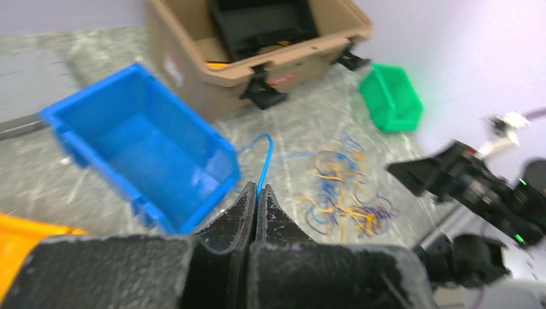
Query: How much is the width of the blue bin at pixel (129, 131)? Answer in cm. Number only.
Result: 15.3
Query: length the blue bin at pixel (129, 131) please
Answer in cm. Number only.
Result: 24.3
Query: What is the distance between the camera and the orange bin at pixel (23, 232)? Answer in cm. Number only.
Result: 33.0
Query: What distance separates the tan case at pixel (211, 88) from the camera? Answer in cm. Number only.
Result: 43.6
